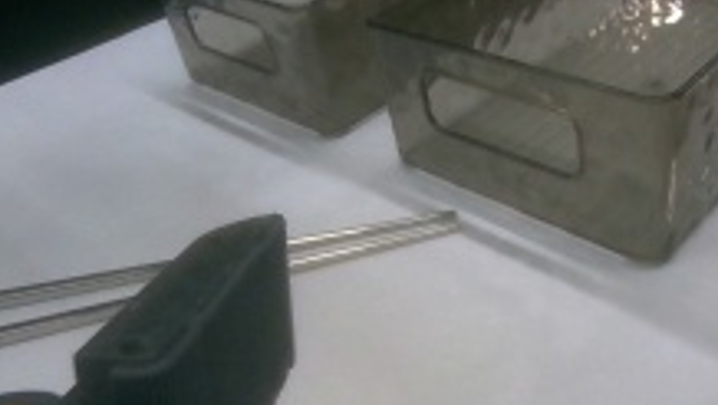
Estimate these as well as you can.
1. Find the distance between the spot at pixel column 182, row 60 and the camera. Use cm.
52.9 centimetres
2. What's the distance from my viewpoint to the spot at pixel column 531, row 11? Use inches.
15.8 inches
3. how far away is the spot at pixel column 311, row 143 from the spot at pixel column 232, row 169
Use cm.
4.4 centimetres
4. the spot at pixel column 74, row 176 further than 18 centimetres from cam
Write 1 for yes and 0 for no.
1
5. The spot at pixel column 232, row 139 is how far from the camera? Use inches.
16.7 inches
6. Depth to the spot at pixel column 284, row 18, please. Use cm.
36.6 centimetres
